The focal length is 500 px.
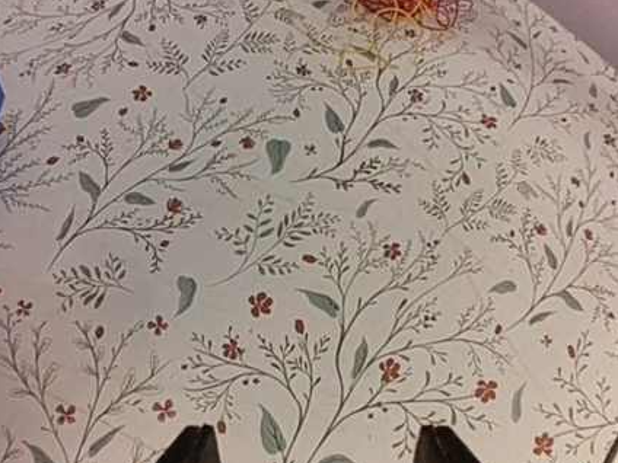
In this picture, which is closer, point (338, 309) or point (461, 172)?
point (338, 309)

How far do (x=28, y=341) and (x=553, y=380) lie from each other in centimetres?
37.0

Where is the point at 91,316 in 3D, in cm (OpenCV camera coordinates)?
(-14.0, 5.6, 29.8)

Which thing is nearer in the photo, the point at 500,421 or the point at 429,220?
the point at 500,421

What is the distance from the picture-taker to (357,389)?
0.310m

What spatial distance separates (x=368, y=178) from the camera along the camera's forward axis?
1.263 feet

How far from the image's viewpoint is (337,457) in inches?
11.33

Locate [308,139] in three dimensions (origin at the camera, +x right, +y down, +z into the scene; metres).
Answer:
(-0.001, -0.074, 0.392)

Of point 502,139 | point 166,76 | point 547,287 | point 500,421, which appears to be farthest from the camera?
point 502,139

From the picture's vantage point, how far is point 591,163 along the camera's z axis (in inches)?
17.61

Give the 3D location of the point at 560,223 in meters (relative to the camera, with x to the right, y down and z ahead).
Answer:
(0.223, -0.005, 0.403)

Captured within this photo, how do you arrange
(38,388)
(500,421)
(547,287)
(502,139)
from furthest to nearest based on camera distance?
1. (502,139)
2. (547,287)
3. (500,421)
4. (38,388)

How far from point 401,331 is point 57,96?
327 mm

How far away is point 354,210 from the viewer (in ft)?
1.213

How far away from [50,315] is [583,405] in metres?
0.389

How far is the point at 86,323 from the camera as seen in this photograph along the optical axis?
29.5 cm

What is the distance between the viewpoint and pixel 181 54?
409 millimetres

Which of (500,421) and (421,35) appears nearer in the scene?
(500,421)

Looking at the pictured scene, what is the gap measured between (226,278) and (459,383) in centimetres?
17.5

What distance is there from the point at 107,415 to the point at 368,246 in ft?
0.696

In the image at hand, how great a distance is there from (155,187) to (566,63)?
19.12 inches

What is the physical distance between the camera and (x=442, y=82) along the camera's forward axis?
1.489 feet

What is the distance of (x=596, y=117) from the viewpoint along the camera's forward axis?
0.484 meters
